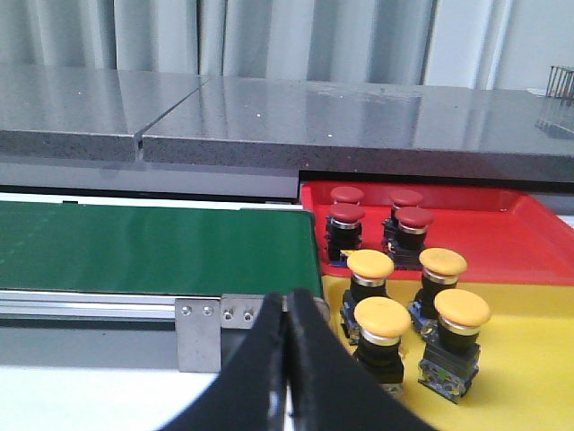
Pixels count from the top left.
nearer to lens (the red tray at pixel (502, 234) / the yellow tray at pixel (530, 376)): the yellow tray
